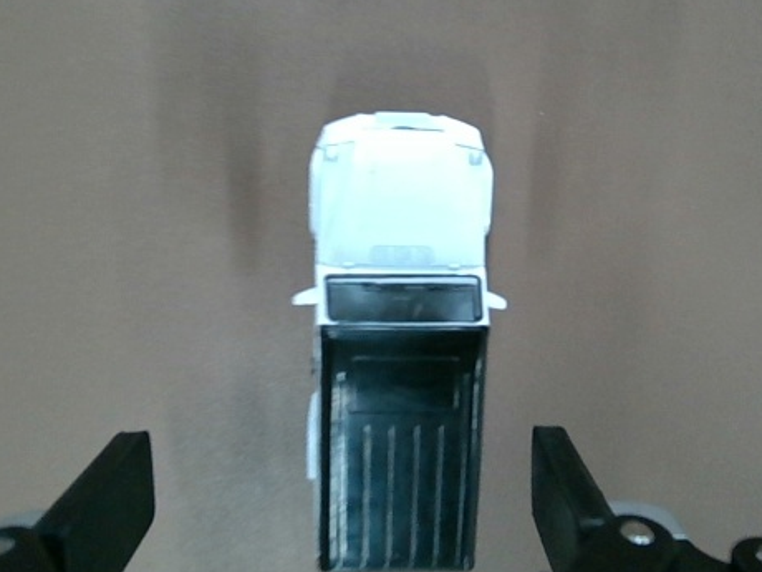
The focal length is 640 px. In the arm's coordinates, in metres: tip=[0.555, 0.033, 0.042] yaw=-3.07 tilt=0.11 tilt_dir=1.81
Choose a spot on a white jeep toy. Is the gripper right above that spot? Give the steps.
White jeep toy: pixel (401, 360)
Where the gripper would land: (345, 440)
Gap right in the image ≈ 0.015 m
Gap up in the image ≈ 0.021 m
Image right, in the arm's axes = (cos(yaw), sin(yaw)) = (cos(-3.07), sin(-3.07)) = (-0.997, -0.072)
Image up, in the arm's axes = (-sin(yaw), cos(yaw)) = (0.072, -0.997)
Move = gap right × image right + gap up × image up = 0.015 × (-0.997, -0.072) + 0.021 × (0.072, -0.997) = (-0.013, -0.022) m
Goal = tip + move = (0.555, 0.033) + (-0.013, -0.022) = (0.542, 0.011) m
Length of the move = √((-0.013)² + (-0.022)²) = 0.026 m
Lined up (within 0.02 m)? 0.026 ≥ 0.02, so no
